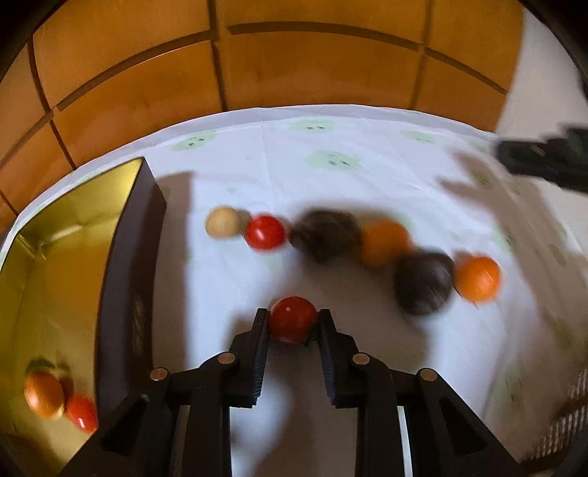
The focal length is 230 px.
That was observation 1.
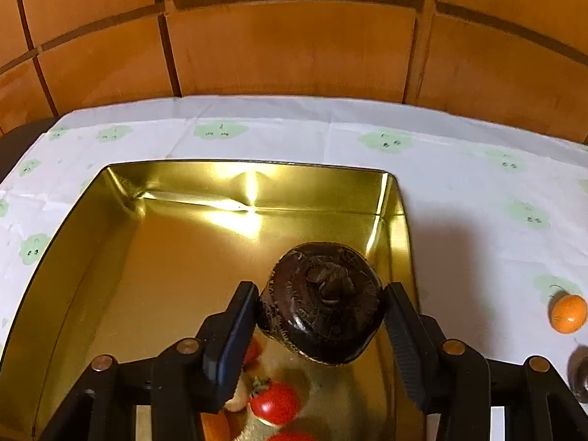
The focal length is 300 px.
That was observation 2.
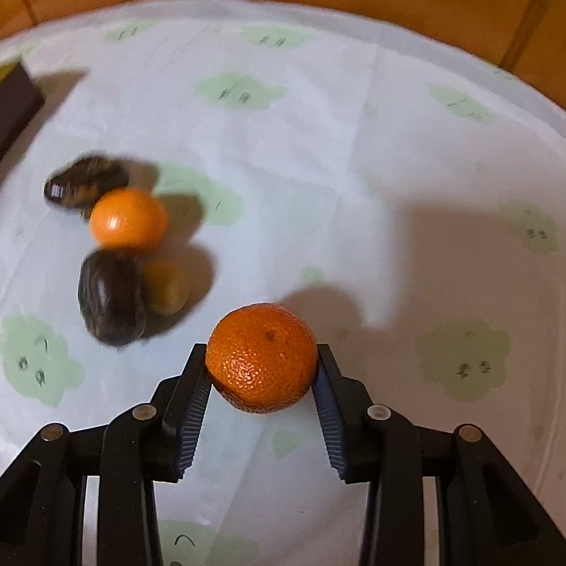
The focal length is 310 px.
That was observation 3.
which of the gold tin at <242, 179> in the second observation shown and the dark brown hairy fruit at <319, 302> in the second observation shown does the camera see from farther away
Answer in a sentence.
The farther one is the gold tin.
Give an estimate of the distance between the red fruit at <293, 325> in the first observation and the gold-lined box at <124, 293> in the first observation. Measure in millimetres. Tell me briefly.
Just about 96 mm.
